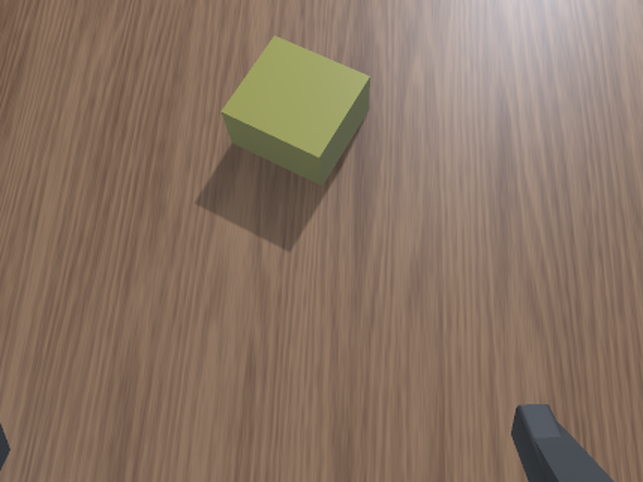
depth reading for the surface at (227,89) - 387 millimetres
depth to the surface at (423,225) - 348 millimetres
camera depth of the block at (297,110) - 341 millimetres
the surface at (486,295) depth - 332 millimetres
